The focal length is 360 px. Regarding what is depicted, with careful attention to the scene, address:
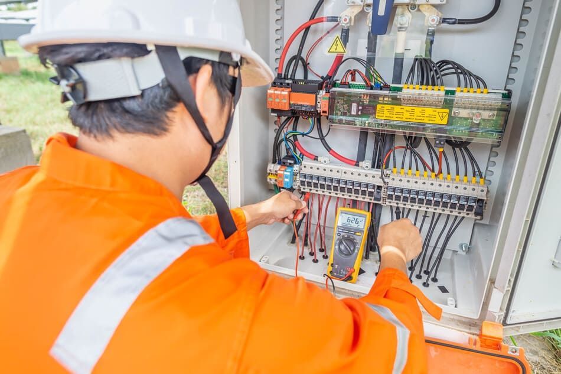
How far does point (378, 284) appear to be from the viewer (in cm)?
84

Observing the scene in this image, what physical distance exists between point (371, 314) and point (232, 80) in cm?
54

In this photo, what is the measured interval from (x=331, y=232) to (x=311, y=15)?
949 millimetres

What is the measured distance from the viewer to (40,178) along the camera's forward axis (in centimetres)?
60

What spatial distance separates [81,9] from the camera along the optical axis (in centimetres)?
64

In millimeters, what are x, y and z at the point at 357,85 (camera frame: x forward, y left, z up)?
(1301, -277, 363)

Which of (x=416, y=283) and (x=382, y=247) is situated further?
(x=416, y=283)

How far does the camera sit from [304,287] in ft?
2.01

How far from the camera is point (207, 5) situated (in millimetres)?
710

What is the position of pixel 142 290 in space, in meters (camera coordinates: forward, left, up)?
(0.49, 0.19, -0.14)

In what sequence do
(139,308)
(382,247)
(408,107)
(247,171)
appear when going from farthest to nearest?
1. (247,171)
2. (408,107)
3. (382,247)
4. (139,308)

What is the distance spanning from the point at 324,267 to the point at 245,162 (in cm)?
55

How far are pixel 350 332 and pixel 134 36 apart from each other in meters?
0.61

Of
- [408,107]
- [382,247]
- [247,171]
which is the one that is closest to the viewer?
[382,247]

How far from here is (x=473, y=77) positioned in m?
1.27

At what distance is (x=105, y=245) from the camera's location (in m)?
0.51

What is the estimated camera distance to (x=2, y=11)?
2.50 metres

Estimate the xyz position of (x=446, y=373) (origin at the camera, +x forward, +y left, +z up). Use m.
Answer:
(1.08, -0.49, -0.55)

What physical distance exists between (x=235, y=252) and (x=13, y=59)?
5377 millimetres

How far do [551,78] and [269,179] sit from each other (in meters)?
0.98

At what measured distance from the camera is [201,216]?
1.11 m

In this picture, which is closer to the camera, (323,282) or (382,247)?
(382,247)

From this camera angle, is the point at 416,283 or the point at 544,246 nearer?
the point at 544,246
